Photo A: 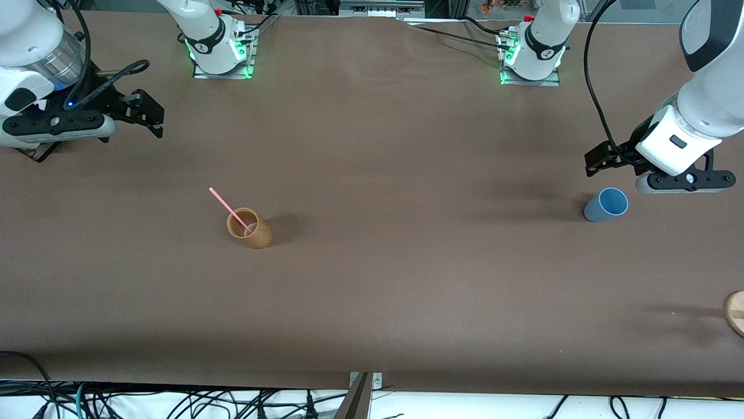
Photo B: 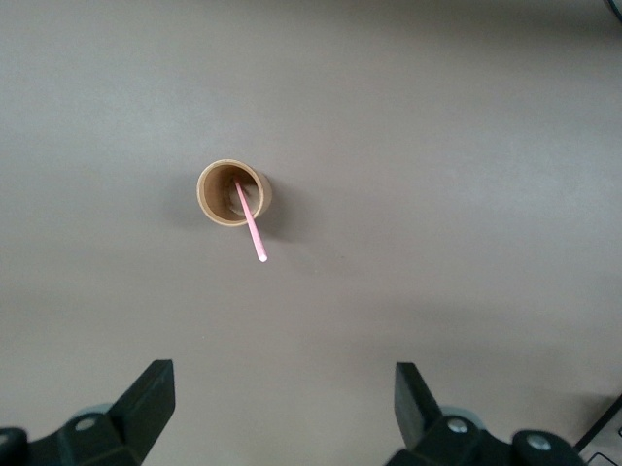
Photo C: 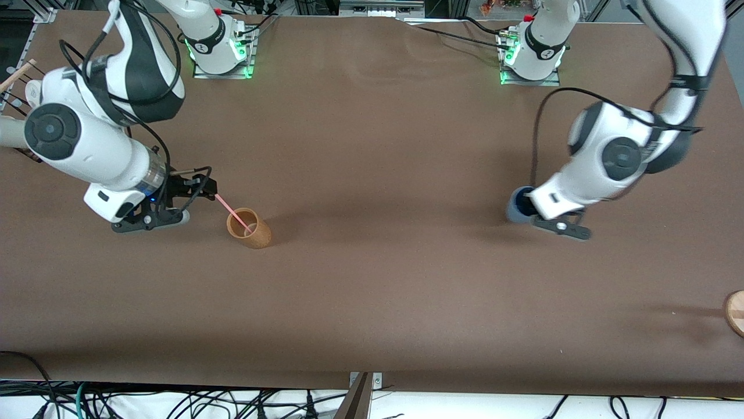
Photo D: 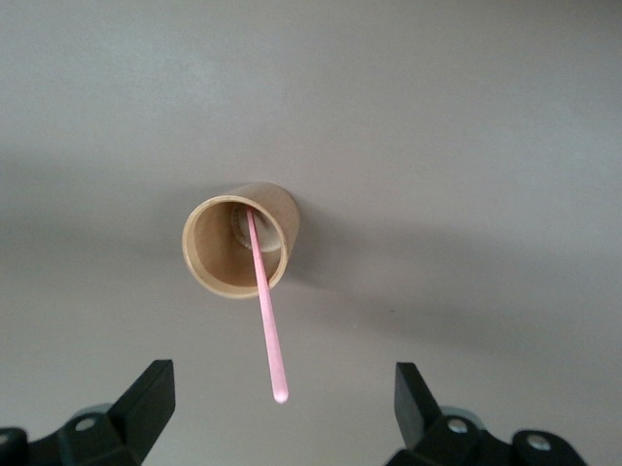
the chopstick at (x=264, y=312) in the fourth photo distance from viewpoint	26.7 cm.
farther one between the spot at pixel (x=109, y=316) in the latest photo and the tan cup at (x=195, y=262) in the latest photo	The spot at pixel (x=109, y=316) in the latest photo.
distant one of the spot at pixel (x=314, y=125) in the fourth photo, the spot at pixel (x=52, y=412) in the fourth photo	The spot at pixel (x=52, y=412) in the fourth photo.
